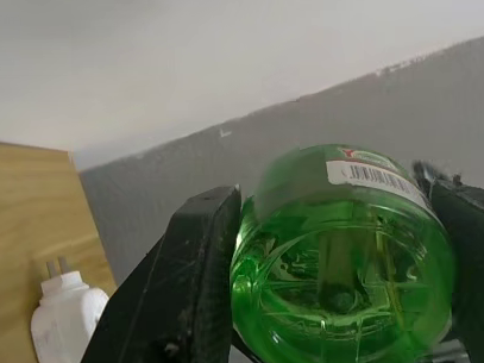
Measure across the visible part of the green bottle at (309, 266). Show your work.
Real size ≈ 3.9 cm
Opposite edges: (232, 266), (453, 266)
Size in pixels = 453 − 232 = 221 px
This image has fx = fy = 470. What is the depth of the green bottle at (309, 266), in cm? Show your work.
Distance from the camera = focal length × real size / size in pixels = 470 × 3.9 / 221 = 8.3 cm
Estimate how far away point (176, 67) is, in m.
0.350
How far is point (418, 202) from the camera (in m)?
0.082
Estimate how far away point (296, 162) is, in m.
0.097
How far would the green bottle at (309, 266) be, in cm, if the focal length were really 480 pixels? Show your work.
Distance from the camera = focal length × real size / size in pixels = 480 × 3.9 / 221 = 8.5 cm
